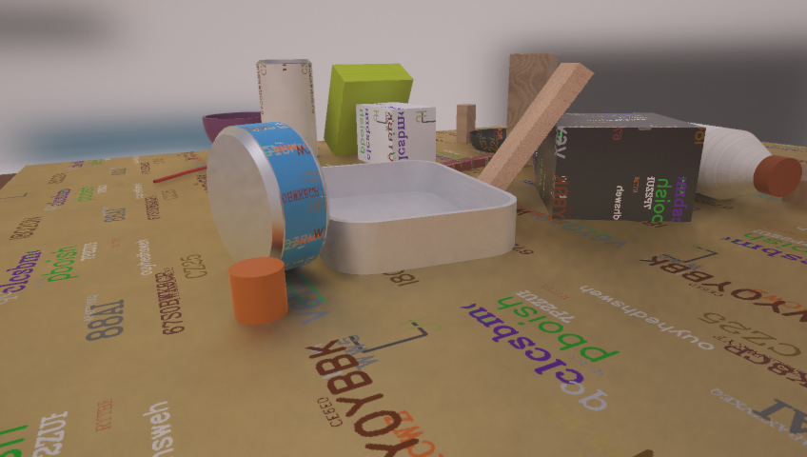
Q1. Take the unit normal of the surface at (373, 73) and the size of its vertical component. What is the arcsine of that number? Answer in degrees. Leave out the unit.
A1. 63

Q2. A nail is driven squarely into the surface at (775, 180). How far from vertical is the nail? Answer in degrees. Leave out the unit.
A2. 90

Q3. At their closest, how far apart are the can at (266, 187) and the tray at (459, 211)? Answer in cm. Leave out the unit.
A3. 0.7

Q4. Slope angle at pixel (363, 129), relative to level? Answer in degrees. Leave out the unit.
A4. 90

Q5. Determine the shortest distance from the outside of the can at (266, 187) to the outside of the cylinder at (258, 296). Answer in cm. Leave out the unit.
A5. 0.7

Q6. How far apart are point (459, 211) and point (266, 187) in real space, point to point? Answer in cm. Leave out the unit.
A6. 11.3

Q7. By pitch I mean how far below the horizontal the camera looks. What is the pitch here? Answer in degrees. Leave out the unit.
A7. 18

